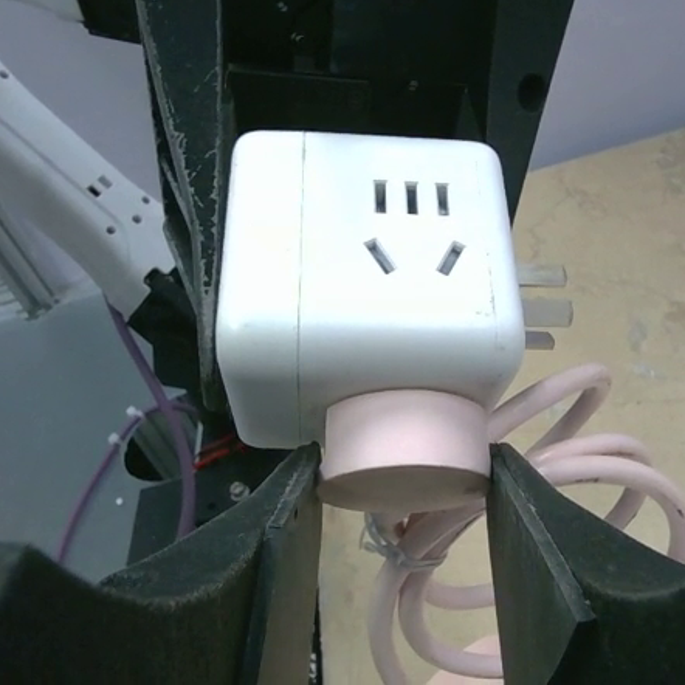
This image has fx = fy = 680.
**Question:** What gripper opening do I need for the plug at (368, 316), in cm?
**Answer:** Approximately 6 cm.

